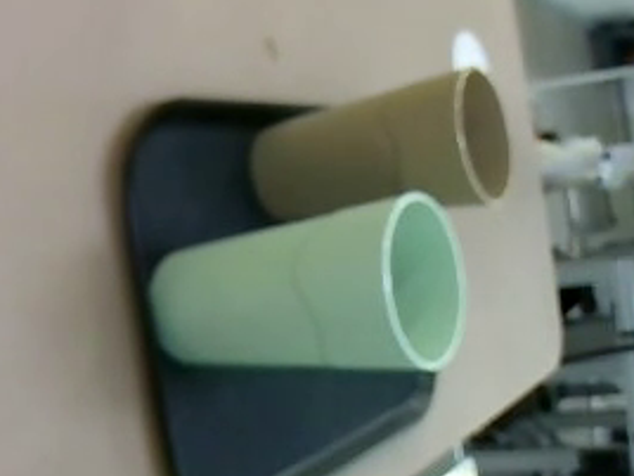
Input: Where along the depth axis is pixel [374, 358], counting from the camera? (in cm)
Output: 40.5 cm
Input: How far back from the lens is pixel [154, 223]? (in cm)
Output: 49.4 cm
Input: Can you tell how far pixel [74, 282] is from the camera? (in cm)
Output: 44.0 cm
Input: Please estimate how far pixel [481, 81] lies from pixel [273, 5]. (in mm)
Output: 183 mm
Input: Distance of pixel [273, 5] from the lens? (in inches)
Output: 24.6 in
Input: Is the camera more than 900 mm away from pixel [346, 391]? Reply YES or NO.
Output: NO
